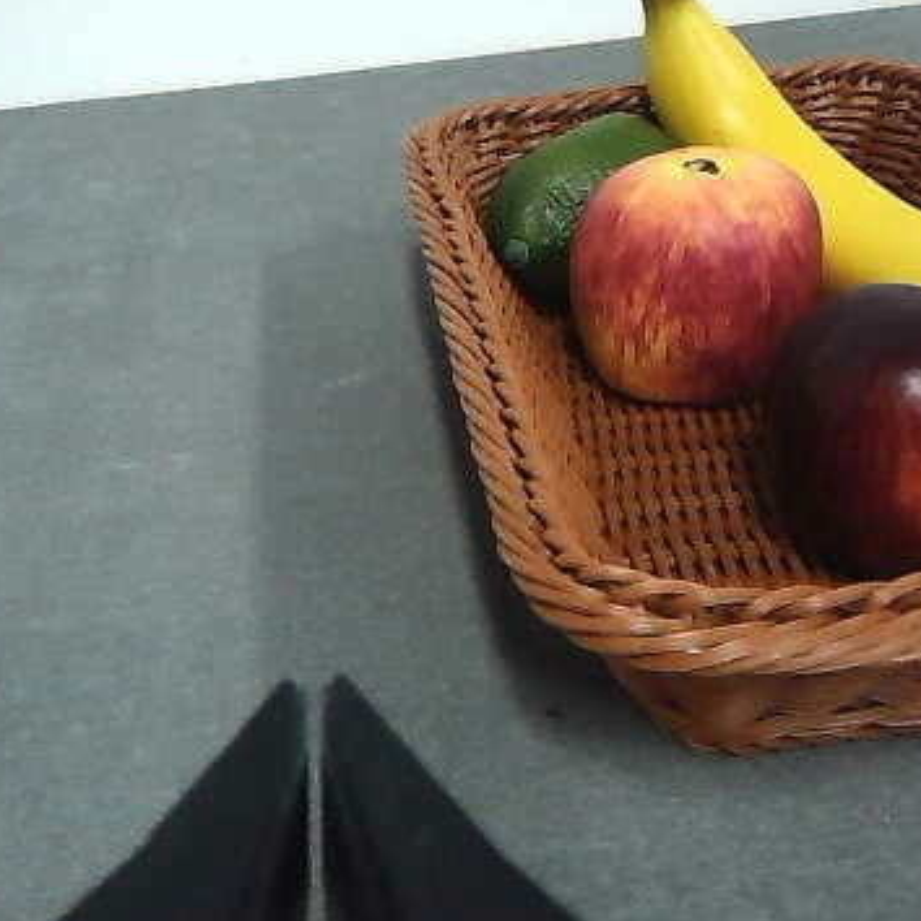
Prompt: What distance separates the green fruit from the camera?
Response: ~38.1 cm

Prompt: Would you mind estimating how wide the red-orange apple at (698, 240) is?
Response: ~6.7 cm

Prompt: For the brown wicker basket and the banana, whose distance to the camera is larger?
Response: The banana

